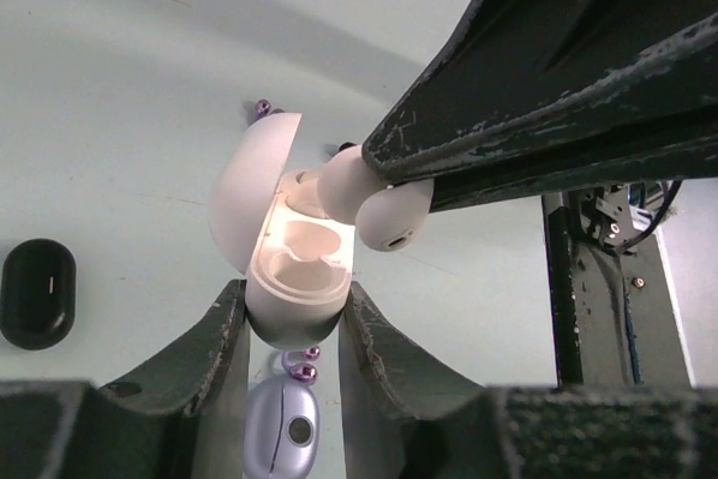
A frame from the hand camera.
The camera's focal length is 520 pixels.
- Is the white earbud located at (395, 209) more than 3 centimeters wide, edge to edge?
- Nope.
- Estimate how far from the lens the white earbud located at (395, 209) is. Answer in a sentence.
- The camera sees the white earbud located at (395, 209) at a depth of 10 centimeters.
